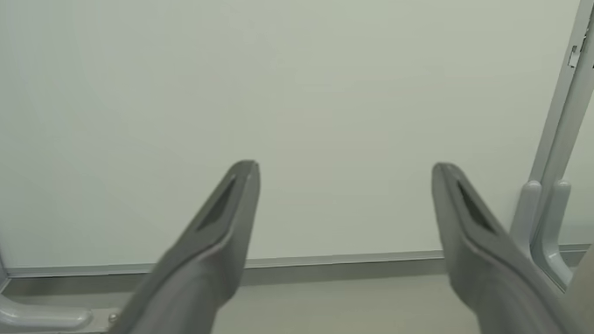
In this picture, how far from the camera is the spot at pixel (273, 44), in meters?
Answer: 0.628 m
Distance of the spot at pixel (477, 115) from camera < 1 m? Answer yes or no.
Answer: yes
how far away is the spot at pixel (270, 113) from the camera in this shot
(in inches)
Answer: 26.6 in
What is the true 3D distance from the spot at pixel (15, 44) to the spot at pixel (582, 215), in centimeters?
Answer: 103.4 cm
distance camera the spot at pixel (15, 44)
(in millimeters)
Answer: 594 mm
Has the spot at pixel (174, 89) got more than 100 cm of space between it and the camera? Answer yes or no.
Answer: no
